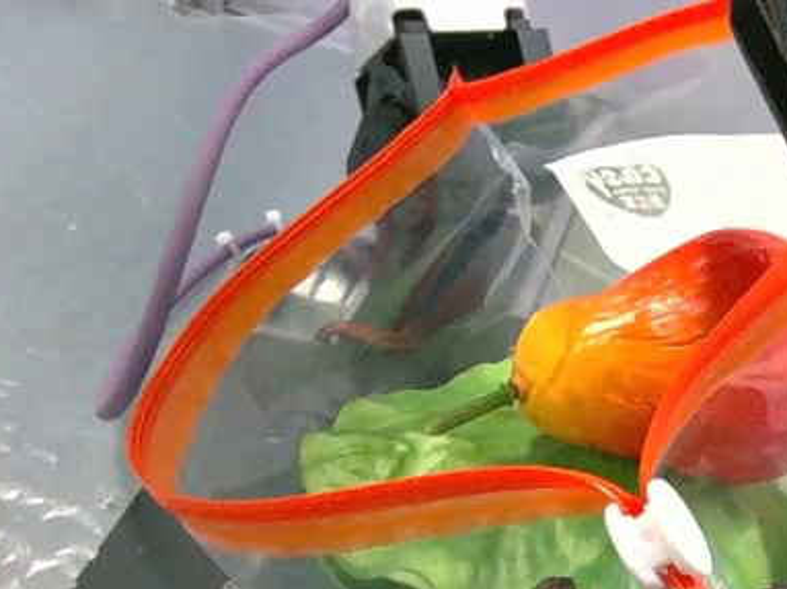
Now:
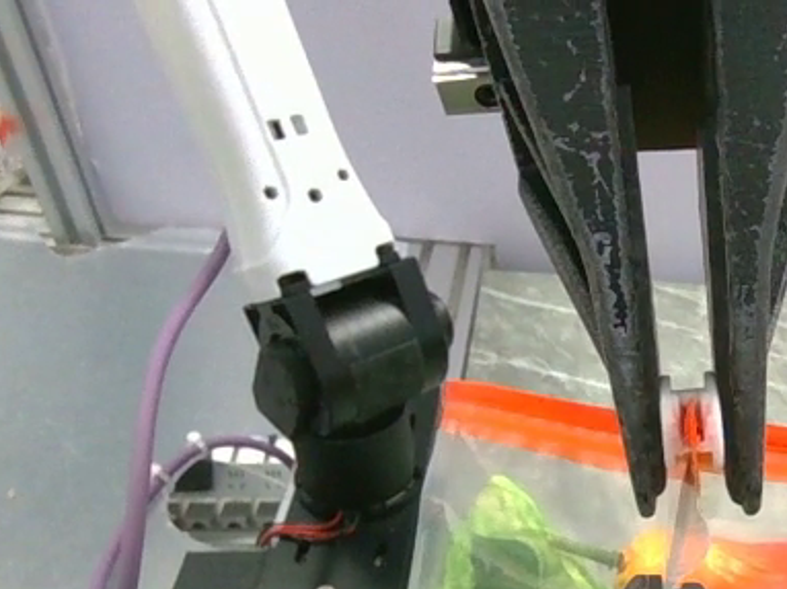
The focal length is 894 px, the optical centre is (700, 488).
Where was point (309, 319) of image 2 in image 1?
[426, 76]
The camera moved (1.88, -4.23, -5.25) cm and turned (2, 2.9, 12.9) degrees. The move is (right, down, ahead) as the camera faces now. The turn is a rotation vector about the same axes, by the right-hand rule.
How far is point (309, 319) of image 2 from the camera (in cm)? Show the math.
In image 1: (426, 76)
Lens distortion: small
With the camera's turn undone = (426, 76) rotated by (-2, -2.9, -12.9) degrees = (298, 182)
Disparity in y = 182 − 319 = -137 px
Pixels from centre = 182 − 488 = -306 px
Depth = (focal length × move down − pixels from centre × move ahead) ÷ disparity = (894 × (-4.23) − (-306) × (-5.25)) ÷ (-137) = (-3781.62 − 1606.5) ÷ (-137) = -5388.12 ÷ (-137) = 39.3 cm
